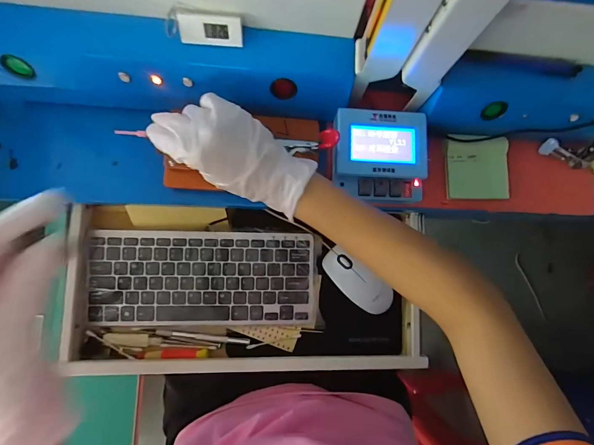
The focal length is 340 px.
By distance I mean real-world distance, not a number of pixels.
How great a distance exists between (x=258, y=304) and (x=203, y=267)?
0.276 ft

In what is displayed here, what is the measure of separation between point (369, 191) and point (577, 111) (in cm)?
24.4

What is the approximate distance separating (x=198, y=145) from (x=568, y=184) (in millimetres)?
419

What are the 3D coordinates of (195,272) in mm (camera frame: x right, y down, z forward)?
(-128, 64, 440)

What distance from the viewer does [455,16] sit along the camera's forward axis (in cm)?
23.9

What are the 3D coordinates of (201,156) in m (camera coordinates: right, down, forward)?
(-0.078, -0.054, 0.283)

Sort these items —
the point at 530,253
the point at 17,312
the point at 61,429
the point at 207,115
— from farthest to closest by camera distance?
1. the point at 530,253
2. the point at 207,115
3. the point at 61,429
4. the point at 17,312

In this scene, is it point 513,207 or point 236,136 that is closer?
point 236,136

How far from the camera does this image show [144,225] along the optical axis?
0.443m

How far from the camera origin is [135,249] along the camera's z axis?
0.438 m

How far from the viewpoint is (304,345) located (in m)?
0.449

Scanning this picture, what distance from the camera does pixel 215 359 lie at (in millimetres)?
434

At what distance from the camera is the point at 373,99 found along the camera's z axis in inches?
15.28

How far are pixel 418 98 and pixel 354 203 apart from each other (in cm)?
14.8

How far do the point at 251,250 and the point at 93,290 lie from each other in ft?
0.647

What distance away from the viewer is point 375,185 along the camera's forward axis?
36.7 cm

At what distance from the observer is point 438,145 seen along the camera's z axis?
39.9cm

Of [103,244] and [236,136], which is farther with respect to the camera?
[103,244]

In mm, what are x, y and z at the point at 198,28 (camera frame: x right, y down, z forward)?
(-90, -179, 319)

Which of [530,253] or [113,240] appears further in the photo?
[530,253]

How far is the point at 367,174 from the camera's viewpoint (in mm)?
359

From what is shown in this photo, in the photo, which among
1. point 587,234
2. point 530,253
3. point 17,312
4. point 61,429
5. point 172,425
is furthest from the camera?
point 530,253

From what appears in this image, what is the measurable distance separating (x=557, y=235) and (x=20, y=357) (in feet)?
3.854
